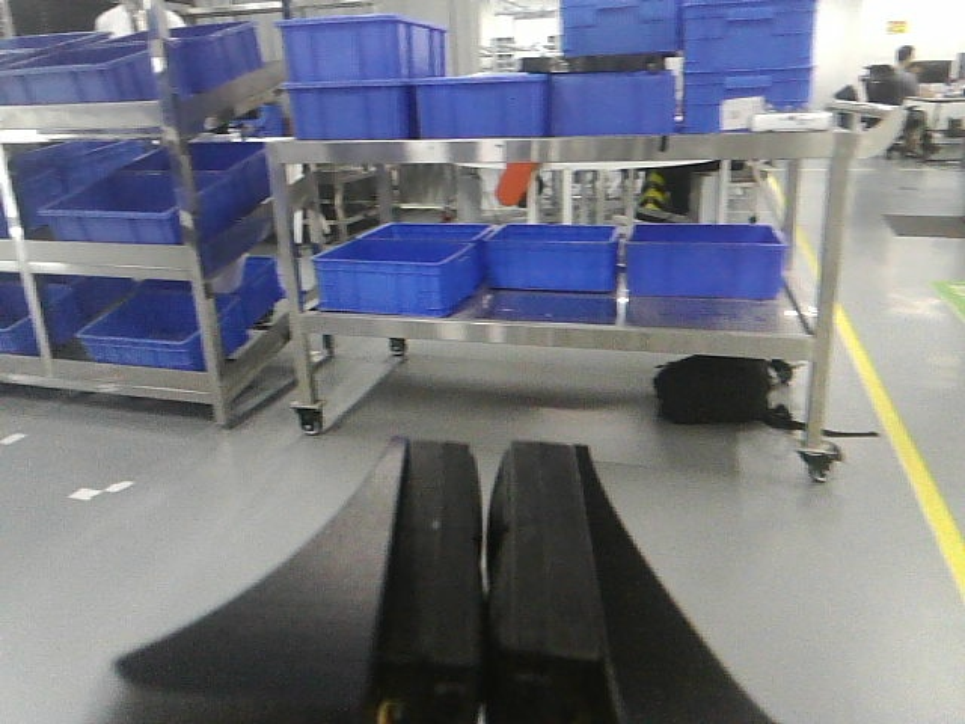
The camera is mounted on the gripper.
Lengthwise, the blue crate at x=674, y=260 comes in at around 42cm.
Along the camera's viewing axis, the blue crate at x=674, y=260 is 218cm out.
